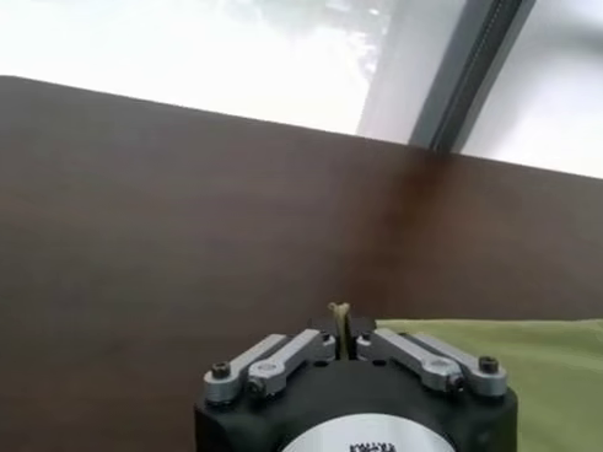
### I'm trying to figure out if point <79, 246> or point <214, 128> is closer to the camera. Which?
The nearer one is point <79, 246>.

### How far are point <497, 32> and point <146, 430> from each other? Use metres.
0.61m

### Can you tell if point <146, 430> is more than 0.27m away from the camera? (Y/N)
N.

